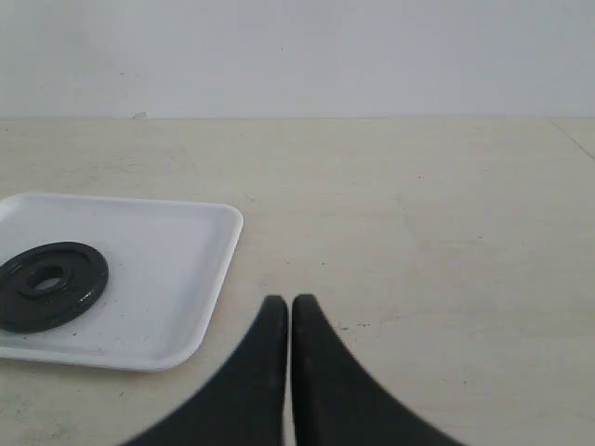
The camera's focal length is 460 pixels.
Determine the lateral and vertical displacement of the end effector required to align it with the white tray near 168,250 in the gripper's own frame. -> Left: 11.3 cm, then down: 11.4 cm
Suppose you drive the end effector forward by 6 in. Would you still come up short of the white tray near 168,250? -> Yep
